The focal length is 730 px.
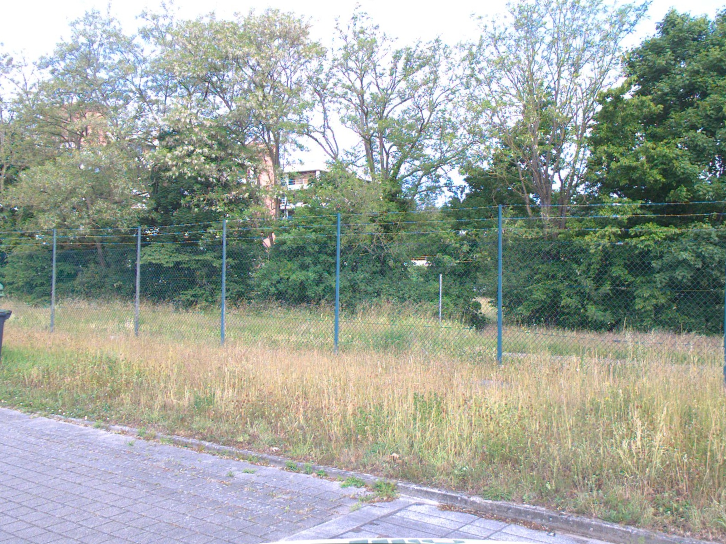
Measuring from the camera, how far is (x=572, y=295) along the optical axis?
23832 mm

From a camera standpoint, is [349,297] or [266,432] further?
[349,297]

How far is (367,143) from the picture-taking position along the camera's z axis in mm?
29365

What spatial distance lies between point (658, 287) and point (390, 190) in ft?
38.7

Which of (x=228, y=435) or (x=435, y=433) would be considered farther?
(x=228, y=435)

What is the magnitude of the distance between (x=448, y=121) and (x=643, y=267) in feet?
28.5

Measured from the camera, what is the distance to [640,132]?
860 inches

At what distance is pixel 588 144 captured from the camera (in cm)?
2209

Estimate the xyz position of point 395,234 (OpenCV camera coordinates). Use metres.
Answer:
(1.30, -1.44, 29.13)

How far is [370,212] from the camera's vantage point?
79.2 feet

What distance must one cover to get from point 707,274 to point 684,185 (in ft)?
8.53

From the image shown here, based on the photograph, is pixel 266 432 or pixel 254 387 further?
pixel 254 387

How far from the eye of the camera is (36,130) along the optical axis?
38.9 meters

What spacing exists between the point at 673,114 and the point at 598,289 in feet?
17.2

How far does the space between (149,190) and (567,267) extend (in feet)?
61.6

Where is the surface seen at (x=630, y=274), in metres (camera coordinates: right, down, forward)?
(7.60, 0.06, 20.71)

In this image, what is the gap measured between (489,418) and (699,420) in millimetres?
1616

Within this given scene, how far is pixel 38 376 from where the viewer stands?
9.31 meters

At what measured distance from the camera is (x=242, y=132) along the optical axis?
36.6 metres

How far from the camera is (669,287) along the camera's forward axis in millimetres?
20174

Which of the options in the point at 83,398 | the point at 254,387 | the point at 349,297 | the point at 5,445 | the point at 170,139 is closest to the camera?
the point at 5,445

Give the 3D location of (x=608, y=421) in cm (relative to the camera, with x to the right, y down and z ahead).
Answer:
(209, 122, 623)

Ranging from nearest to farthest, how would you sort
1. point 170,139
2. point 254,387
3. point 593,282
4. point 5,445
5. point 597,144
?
point 5,445 → point 254,387 → point 593,282 → point 597,144 → point 170,139
